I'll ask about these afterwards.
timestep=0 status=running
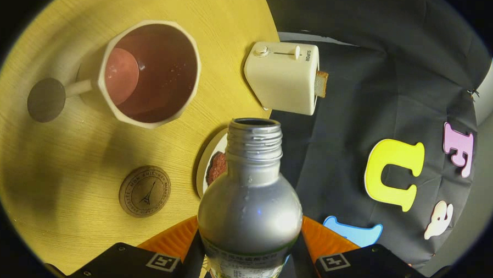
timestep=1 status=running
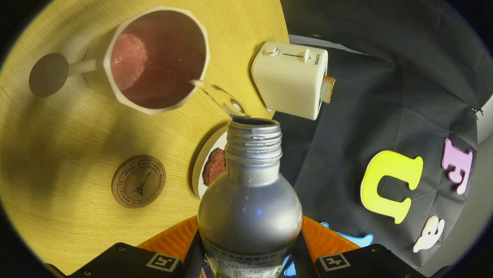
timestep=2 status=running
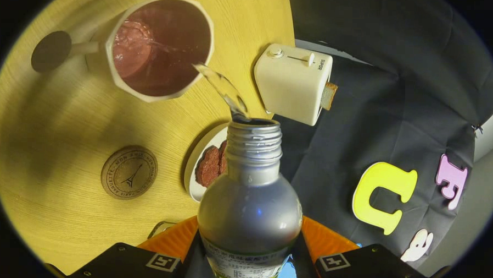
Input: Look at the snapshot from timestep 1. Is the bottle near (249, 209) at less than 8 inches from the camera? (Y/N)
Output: Y
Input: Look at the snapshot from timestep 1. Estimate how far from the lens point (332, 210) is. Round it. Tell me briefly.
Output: In camera coordinates, point (332, 210) has a depth of 22 inches.
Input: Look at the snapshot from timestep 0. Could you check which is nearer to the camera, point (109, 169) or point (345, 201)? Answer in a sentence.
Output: Out of point (109, 169) and point (345, 201), closest to the camera is point (109, 169).
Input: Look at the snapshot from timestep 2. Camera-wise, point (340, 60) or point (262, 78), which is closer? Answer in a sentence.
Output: Of point (340, 60) and point (262, 78), nearest the camera position is point (262, 78).
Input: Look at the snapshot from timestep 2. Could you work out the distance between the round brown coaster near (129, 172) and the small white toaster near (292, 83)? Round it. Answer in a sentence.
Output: The small white toaster near (292, 83) lies at a distance from the round brown coaster near (129, 172) of about 15 inches.
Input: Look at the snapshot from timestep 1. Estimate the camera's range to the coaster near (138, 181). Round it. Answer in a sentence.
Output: As far as I can tell, the coaster near (138, 181) is 9 inches from the camera.
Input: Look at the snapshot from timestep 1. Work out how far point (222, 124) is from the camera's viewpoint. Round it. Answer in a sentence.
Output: As far as I can tell, point (222, 124) is 16 inches from the camera.
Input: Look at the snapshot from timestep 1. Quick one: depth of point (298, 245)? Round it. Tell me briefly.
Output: The distance between the lens and point (298, 245) is 4 inches.
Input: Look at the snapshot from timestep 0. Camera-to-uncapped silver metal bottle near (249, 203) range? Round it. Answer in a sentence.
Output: The distance between the lens and the uncapped silver metal bottle near (249, 203) is 3 inches.
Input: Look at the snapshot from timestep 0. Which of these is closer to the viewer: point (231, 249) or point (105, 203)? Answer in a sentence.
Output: Comparing how far point (231, 249) and point (105, 203) are from the camera, the nearer is point (231, 249).
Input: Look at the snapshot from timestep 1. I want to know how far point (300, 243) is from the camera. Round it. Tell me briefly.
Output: Along the camera's viewing axis, point (300, 243) is 4 inches out.
